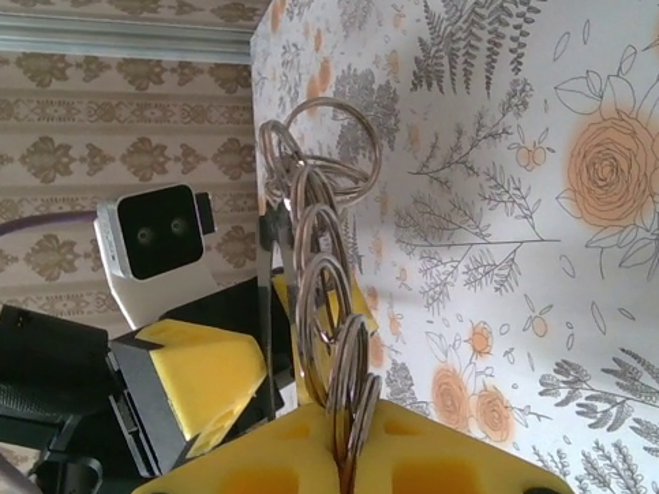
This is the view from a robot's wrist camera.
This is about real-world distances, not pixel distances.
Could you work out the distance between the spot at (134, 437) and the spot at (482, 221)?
19.5 cm
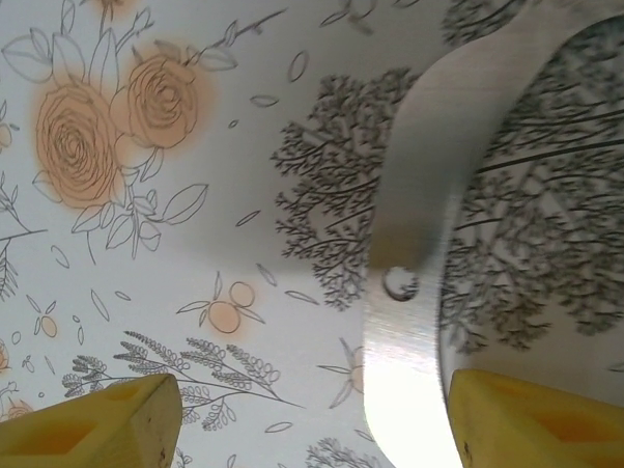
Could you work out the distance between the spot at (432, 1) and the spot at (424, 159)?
3.3 cm
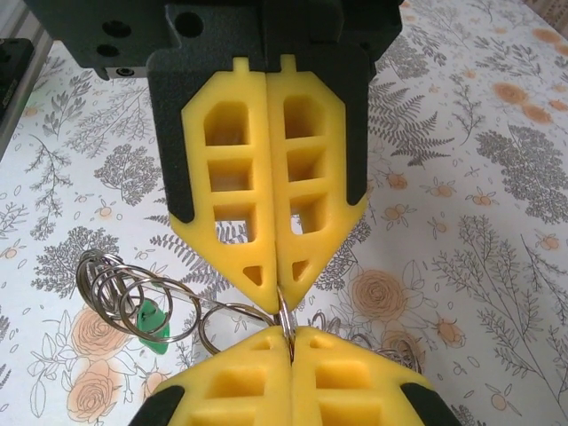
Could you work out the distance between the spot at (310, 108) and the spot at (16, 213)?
30.1 cm
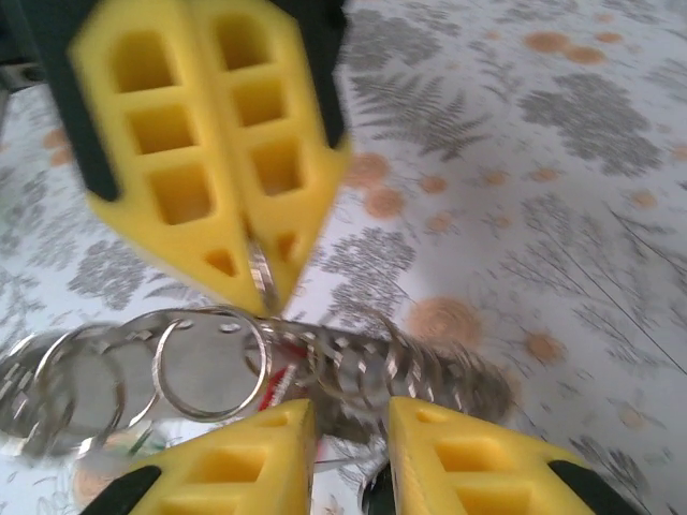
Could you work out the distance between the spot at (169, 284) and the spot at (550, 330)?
24.3 cm
